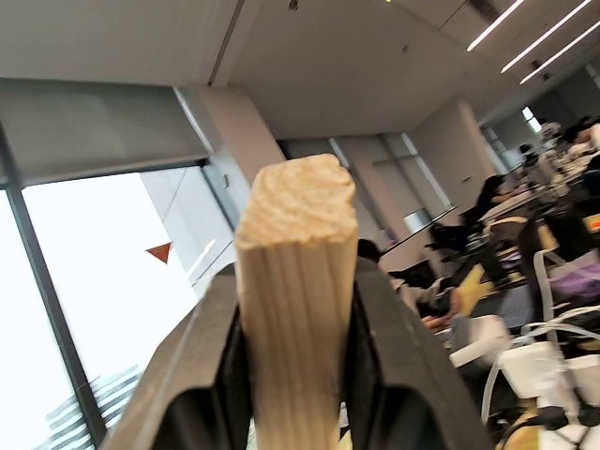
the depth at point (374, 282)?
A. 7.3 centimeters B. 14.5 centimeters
A. 7.3 centimeters
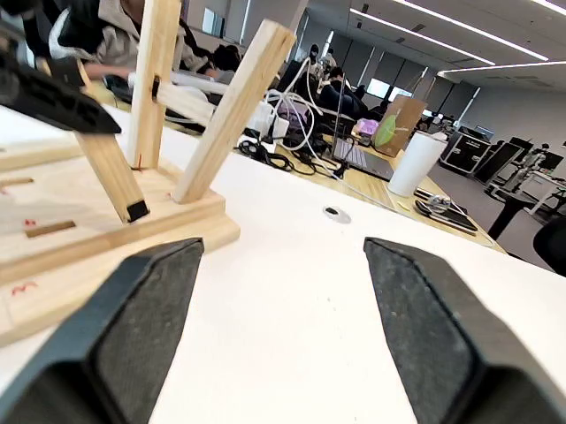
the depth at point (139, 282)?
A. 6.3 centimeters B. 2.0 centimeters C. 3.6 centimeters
A. 6.3 centimeters
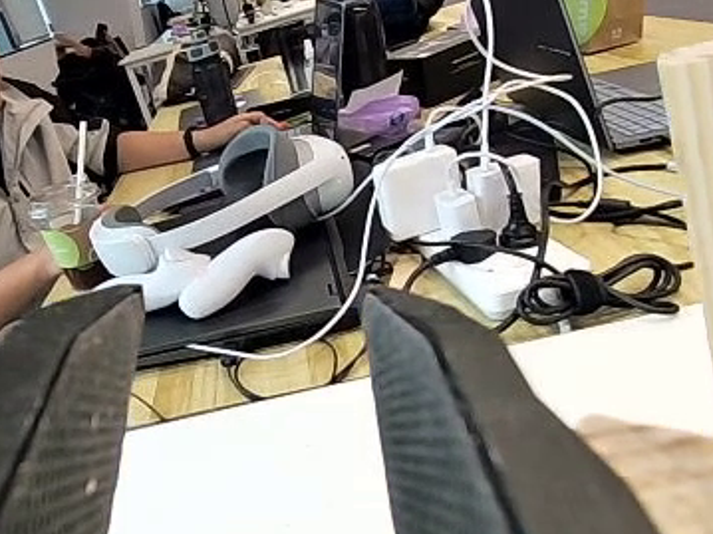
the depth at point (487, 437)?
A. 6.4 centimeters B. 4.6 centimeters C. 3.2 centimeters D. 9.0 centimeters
A. 6.4 centimeters
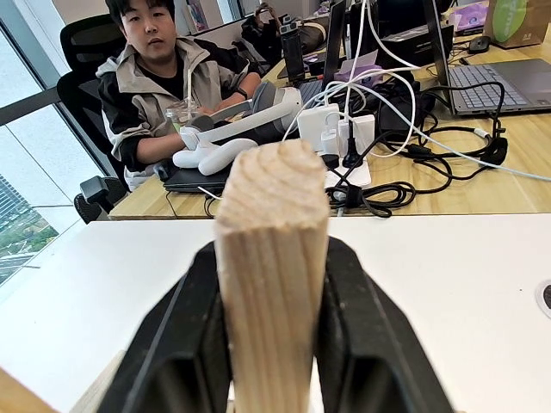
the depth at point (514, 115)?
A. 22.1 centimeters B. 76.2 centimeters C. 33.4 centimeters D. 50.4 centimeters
D. 50.4 centimeters
